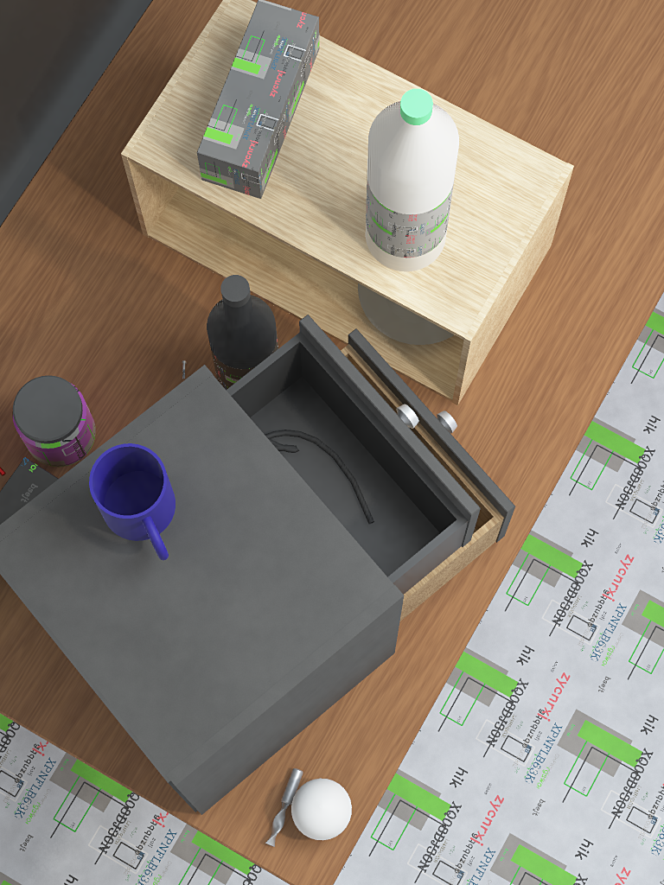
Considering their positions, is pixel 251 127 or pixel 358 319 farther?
pixel 358 319

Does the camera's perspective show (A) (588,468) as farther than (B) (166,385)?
Yes

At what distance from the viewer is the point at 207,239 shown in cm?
221.3

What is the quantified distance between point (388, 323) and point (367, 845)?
0.974m

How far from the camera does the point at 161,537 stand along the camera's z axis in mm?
1774

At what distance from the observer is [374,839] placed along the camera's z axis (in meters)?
2.780

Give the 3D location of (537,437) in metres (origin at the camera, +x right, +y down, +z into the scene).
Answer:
(0.243, -0.006, 2.149)

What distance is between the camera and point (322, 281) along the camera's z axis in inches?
86.51

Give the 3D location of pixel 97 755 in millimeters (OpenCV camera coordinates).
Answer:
(-265, 354, 2047)

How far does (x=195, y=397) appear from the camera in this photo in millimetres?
1814

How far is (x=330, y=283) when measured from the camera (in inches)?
86.48

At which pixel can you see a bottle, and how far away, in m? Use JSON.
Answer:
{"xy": [239, 331], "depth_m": 1.949}

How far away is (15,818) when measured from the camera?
279.2 centimetres

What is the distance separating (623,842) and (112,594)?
4.261 feet

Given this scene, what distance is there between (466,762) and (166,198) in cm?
107.8

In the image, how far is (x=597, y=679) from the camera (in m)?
2.846

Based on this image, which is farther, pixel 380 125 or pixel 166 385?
pixel 166 385

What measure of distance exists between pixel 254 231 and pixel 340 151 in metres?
0.246
